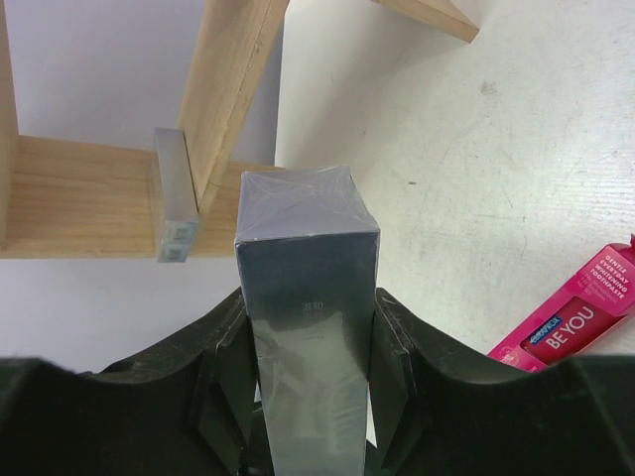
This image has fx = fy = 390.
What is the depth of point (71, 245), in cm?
47.5
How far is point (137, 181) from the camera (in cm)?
57.3
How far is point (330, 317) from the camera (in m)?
0.118
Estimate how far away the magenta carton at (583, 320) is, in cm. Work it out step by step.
Actual size ≈ 4.3 cm
Edges: (557, 291), (599, 337)
Apparent size = √((599 − 557)² + (337 − 291)²) = 62 px
Depth = focal length × actual size ÷ apparent size = 390 × 4.3 ÷ 62 = 27.0 cm
